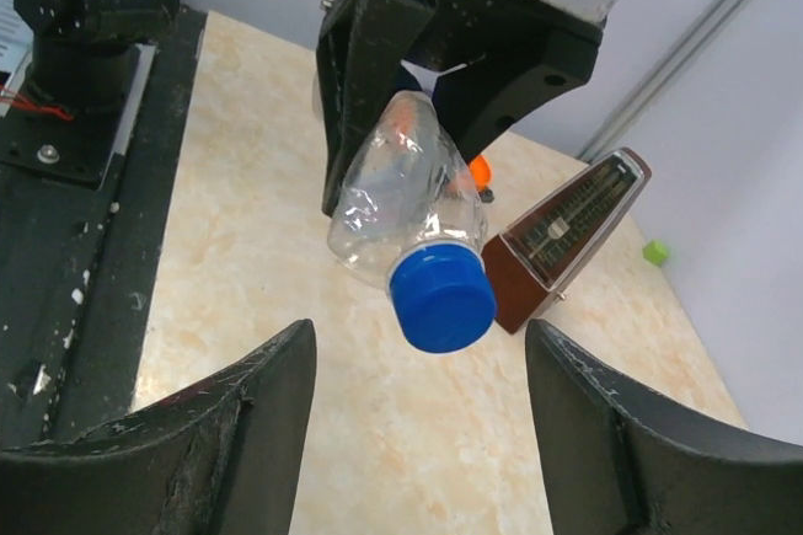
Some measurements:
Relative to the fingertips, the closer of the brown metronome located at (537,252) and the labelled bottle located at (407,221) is the labelled bottle.
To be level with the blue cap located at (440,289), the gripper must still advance 0.4 in.
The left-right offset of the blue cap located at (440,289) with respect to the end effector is 0.2 in right.
